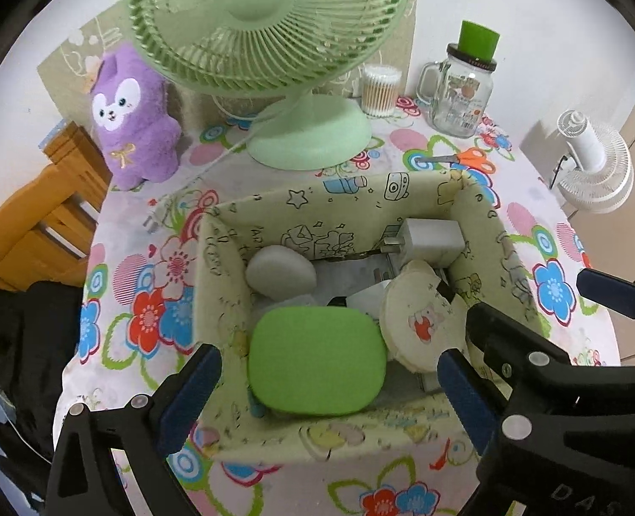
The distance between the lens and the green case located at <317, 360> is 15.9 cm.
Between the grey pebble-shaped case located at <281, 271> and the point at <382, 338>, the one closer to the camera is the point at <382, 338>.
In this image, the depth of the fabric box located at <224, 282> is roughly 15.8 cm.
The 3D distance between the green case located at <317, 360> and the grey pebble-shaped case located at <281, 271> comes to 6.9 cm.
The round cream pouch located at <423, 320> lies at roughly 16.1 cm from the camera.
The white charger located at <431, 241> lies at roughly 17.5 cm from the camera.
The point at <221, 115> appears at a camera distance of 36.8 cm.
